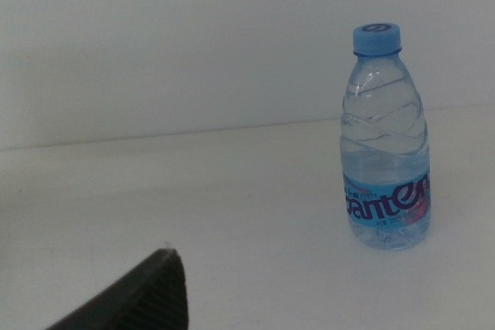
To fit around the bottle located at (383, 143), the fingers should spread 6.1 cm.
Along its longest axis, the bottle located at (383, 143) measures 16.3 cm.
